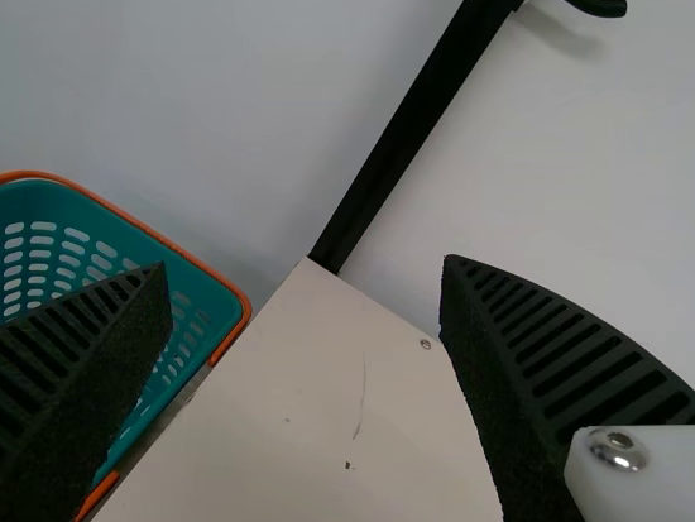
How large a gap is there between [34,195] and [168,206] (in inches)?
7.00

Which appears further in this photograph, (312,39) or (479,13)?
(312,39)

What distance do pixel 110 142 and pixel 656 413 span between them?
2.298ft

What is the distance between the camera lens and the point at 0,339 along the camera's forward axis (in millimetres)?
89

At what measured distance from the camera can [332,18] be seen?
51.5 centimetres

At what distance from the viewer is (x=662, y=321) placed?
57.8cm

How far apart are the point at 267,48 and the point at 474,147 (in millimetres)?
254

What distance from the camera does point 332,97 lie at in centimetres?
55.2

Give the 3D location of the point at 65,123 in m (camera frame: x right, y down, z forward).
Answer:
(-0.378, -0.184, 0.651)

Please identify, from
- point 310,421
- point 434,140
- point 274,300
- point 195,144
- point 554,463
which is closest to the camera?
point 554,463

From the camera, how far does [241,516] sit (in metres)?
0.319

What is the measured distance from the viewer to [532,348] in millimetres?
95

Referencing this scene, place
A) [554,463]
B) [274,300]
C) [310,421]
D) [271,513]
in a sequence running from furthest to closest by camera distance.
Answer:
[274,300] > [310,421] > [271,513] > [554,463]

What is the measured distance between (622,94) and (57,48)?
0.655 metres

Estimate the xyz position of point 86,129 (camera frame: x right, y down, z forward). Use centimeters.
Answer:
(-34.7, -17.5, 64.8)

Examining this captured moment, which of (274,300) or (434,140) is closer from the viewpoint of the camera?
(274,300)

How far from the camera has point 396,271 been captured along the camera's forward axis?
630mm

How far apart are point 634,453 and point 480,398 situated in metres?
0.041

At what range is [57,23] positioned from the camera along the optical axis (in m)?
0.592

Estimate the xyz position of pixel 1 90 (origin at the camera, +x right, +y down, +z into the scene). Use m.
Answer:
(-0.464, -0.229, 0.651)

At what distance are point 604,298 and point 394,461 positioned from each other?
1.107 feet

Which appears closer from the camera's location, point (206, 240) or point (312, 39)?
point (312, 39)

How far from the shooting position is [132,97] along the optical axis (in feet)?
2.008
